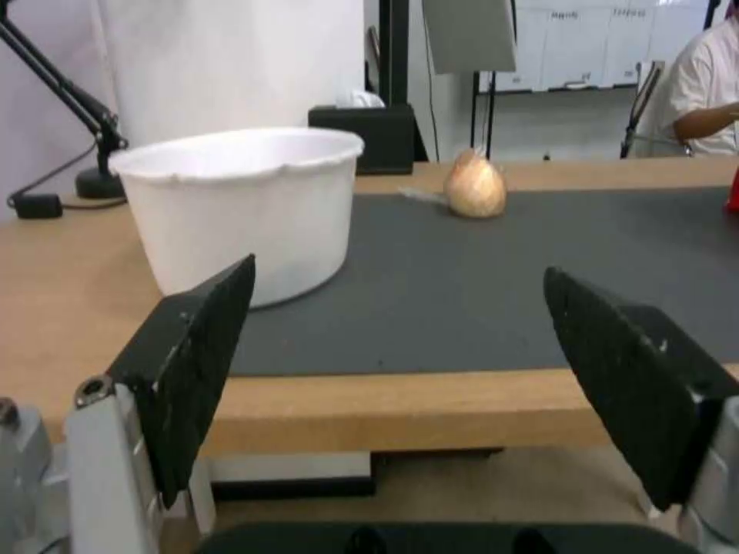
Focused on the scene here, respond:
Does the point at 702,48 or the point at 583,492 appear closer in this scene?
the point at 583,492

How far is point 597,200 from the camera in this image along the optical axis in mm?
582

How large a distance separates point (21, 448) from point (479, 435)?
0.756 feet

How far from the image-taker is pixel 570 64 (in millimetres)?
2674

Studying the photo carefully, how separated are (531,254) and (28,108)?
99.9 cm

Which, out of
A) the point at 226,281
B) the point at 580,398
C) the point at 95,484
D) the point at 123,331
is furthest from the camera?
the point at 123,331

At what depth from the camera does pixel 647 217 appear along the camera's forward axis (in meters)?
0.513

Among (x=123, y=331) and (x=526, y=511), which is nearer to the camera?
(x=123, y=331)

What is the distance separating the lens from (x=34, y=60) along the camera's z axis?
0.610 m

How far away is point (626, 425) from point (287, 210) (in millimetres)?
256

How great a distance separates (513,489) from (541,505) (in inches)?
3.33

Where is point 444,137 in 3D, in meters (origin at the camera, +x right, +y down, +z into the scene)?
(0.611, -0.854, 3.008)

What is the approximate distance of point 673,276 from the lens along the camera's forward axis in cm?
37.3

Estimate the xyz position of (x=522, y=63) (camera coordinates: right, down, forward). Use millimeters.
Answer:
(1102, -1158, 2663)

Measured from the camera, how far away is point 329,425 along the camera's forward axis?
0.805ft

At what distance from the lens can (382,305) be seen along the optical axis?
0.335m

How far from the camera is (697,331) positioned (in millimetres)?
295

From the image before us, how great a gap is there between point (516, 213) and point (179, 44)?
72.4 cm

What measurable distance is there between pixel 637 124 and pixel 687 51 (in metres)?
0.305

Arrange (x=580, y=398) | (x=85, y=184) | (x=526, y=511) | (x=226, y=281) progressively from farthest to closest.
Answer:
(x=526, y=511), (x=85, y=184), (x=580, y=398), (x=226, y=281)

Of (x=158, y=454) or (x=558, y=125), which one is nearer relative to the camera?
(x=158, y=454)

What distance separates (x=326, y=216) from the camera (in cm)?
33.1

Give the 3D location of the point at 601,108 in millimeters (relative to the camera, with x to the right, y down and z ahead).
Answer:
(1823, -1002, 2897)
